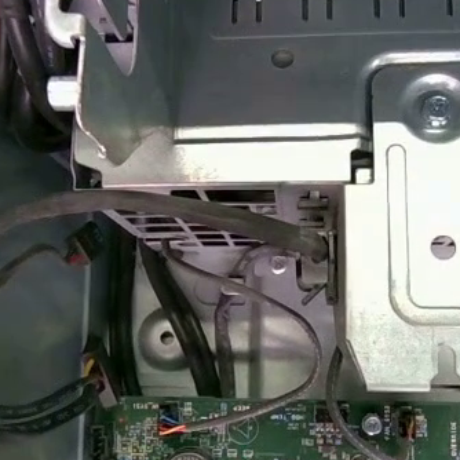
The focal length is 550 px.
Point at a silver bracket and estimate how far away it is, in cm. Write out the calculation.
Position in the image: (440, 236)
Endpoints: (441, 64), (441, 376)
Span in the image = 376 - 64 = 312 px
Real span ≈ 8.1 cm
Depth = focal length * real span / span in the image = 550 * 8.1 / 312 = 14.3 cm
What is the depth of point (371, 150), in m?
0.144
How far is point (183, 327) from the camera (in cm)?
23.0
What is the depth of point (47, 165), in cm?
18.4
